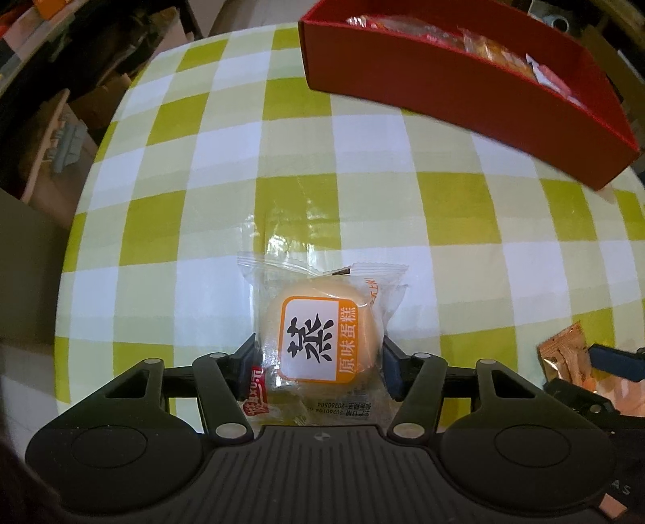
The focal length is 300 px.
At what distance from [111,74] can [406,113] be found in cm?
51.6

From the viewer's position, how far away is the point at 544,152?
0.592 ft

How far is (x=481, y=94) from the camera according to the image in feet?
0.536

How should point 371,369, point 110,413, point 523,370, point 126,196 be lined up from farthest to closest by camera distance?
point 126,196 → point 523,370 → point 371,369 → point 110,413

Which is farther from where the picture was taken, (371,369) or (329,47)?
(329,47)

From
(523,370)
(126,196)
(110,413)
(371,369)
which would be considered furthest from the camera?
(126,196)

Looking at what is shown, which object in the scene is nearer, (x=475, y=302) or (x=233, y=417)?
(x=233, y=417)

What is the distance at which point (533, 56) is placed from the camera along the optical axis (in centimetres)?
21.9

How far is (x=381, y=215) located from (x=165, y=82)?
0.895 feet

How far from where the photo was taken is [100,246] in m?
0.194

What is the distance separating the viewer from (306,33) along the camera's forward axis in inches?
6.45

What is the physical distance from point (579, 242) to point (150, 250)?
1.067 ft

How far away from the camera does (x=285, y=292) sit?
0.129 metres

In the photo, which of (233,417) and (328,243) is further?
(328,243)

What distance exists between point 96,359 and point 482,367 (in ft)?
0.782

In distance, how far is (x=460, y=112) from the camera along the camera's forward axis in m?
0.188

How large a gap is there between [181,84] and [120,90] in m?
0.199

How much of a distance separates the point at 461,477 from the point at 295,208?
173 mm

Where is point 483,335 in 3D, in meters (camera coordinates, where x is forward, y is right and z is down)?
(0.163, 0.098, 0.038)

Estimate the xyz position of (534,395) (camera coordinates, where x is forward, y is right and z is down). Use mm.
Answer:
(66, 62, 35)

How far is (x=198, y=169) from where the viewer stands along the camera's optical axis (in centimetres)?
20.4

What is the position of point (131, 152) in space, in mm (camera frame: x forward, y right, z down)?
(217, -173, -108)

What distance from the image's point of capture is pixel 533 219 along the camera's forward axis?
7.08 inches
